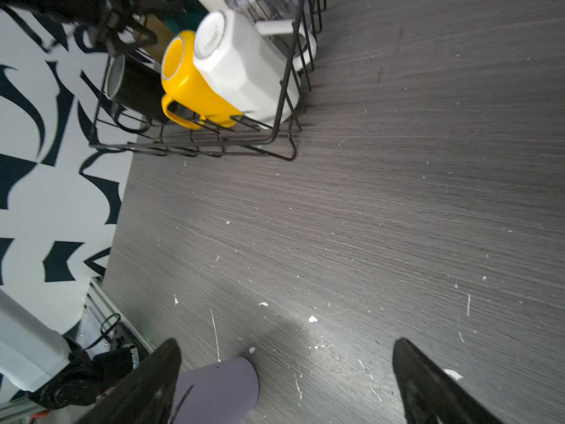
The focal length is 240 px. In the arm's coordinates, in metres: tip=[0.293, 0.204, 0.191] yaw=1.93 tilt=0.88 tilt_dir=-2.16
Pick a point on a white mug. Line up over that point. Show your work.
White mug: pixel (240, 62)
Spot straight below the gripper: (393, 302)
Error right in the image ≈ -0.093 m
Error up in the image ≈ 0.208 m
Image right, in the arm's axes = (cos(yaw), sin(yaw)) = (cos(1.93), sin(1.93)) = (-0.352, 0.936)
Image up, in the arm's axes = (-sin(yaw), cos(yaw)) = (-0.936, -0.352)
Move = error right × image right + error up × image up = -0.093 × (-0.352, 0.936) + 0.208 × (-0.936, -0.352) = (-0.162, -0.160) m
Goal = tip + move = (0.293, 0.204) + (-0.162, -0.160) = (0.131, 0.044) m
Length of the move = √((-0.162)² + (-0.160)²) = 0.228 m
Lined up to begin with (within 0.02 m)? 0.228 ≥ 0.02, so no
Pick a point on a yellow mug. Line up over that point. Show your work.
Yellow mug: pixel (188, 90)
Spot straight below the gripper: (393, 302)
Error right in the image ≈ -0.187 m
Error up in the image ≈ 0.224 m
Image right, in the arm's axes = (cos(yaw), sin(yaw)) = (cos(1.93), sin(1.93)) = (-0.352, 0.936)
Image up, in the arm's axes = (-sin(yaw), cos(yaw)) = (-0.936, -0.352)
Move = error right × image right + error up × image up = -0.187 × (-0.352, 0.936) + 0.224 × (-0.936, -0.352) = (-0.144, -0.254) m
Goal = tip + move = (0.293, 0.204) + (-0.144, -0.254) = (0.149, -0.050) m
Length of the move = √((-0.144)² + (-0.254)²) = 0.292 m
Lined up to begin with (within 0.02 m)? 0.292 ≥ 0.02, so no
